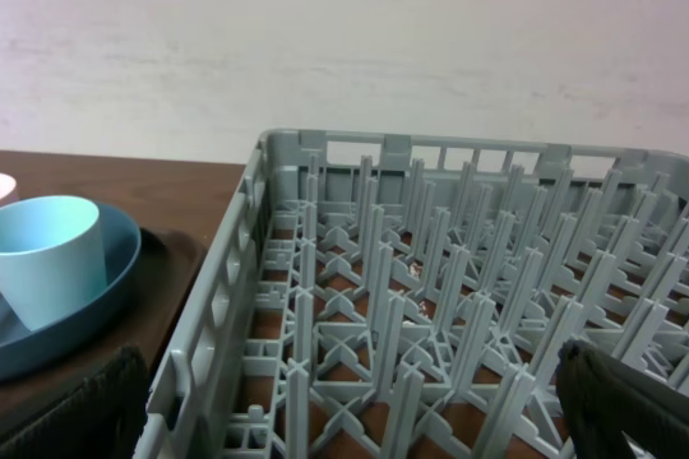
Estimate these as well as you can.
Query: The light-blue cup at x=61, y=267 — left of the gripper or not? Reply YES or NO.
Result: YES
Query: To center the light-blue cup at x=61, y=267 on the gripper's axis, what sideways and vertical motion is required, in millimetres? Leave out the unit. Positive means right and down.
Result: (-187, 65)
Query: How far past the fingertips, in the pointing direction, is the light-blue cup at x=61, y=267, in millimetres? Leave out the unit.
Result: 163
